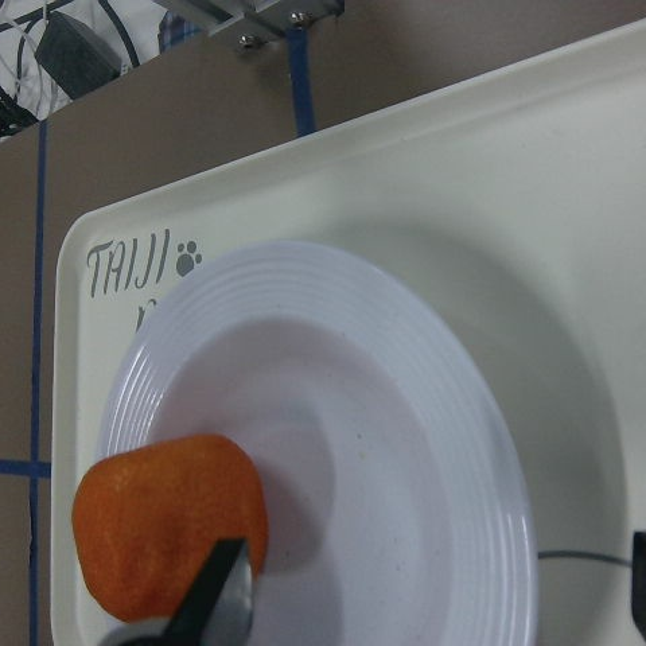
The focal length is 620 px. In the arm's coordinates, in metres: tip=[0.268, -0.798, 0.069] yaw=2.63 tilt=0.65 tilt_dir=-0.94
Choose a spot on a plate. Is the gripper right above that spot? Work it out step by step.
Plate: at (287, 349)
Going straight down, the gripper lands at: (498, 531)
Offset right in the picture ~ -0.094 m
Offset up in the picture ~ 0.063 m
Picture right, in the arm's axes = (cos(yaw), sin(yaw)) = (cos(2.63), sin(2.63)) = (-0.872, 0.490)
Picture up, in the arm's axes = (-sin(yaw), cos(yaw)) = (-0.490, -0.872)
Move = offset right * picture right + offset up * picture up = -0.094 * (-0.872, 0.490) + 0.063 * (-0.490, -0.872) = (0.051, -0.101) m
New position = tip + move = (0.268, -0.798) + (0.051, -0.101) = (0.319, -0.899) m
Distance to move = sqrt(0.051**2 + (-0.101)**2) = 0.113 m
Lined up (within 0.02 m)? 0.113 >= 0.02, so no
